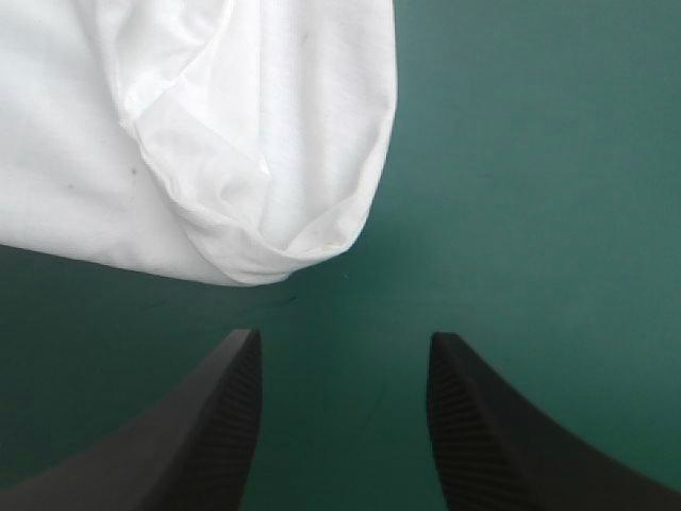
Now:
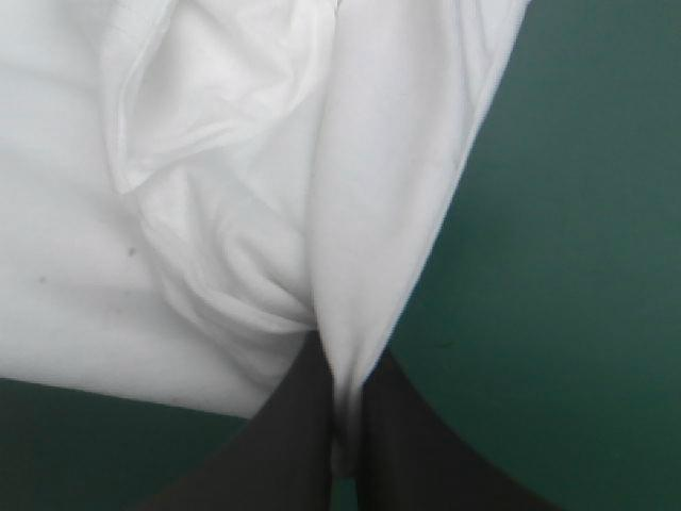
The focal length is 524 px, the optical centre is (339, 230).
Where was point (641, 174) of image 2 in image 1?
[525, 83]
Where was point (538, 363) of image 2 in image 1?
[433, 276]
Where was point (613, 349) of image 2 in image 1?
[502, 259]
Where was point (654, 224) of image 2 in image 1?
[538, 133]
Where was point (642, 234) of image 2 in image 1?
[526, 143]
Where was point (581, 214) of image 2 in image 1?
[472, 122]
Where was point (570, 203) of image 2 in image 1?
[462, 111]
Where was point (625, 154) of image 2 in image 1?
[510, 64]
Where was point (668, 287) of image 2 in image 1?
[551, 196]
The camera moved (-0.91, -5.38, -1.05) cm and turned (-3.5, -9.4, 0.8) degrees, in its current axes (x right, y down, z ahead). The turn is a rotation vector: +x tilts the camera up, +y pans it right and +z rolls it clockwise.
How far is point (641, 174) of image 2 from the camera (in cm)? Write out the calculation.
In image 1: (525, 83)
Lens distortion: small
With the camera's turn undone = (525, 83) rotated by (3.5, 9.4, -0.8) degrees = (631, 31)
Disparity in y = 31 - 174 = -143 px
Pixels from centre = 31 - 230 = -199 px
Depth = (focal length * move down - pixels from centre * move ahead) / disparity = (524 * (-5.38) - (-199) * (-1.05)) / (-143) = (-2819.12 - 208.95) / (-143) = -3028.07 / (-143) = 21.2 cm
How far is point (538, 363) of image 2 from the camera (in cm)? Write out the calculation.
In image 1: (433, 276)
Lens distortion: small
With the camera's turn undone = (433, 276) rotated by (3.5, 9.4, -0.8) degrees = (525, 243)
Disparity in y = 243 - 363 = -120 px
Pixels from centre = 243 - 230 = 13 px
Depth = (focal length * move down - pixels from centre * move ahead) / disparity = (524 * (-5.38) - 13 * (-1.05)) / (-120) = (-2819.12 - (-13.65)) / (-120) = -2805.47 / (-120) = 23.4 cm
